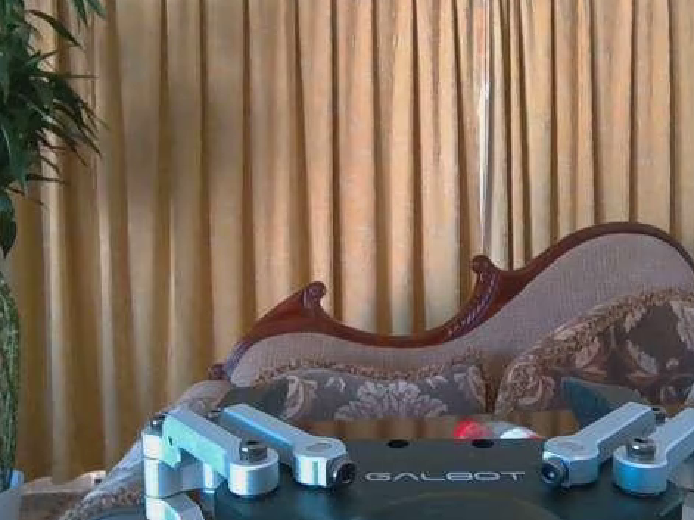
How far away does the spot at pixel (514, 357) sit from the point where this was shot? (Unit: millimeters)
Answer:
That's 1842 mm.
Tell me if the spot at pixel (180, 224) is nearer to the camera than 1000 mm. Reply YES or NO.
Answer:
NO
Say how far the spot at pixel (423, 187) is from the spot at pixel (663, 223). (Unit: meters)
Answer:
1.117 m or so.
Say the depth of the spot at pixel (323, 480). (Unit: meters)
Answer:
0.201 m or so.
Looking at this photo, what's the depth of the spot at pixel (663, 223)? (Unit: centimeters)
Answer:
Its depth is about 251.0 cm.
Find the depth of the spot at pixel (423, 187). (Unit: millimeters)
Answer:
The camera is 2456 mm from the spot at pixel (423, 187).
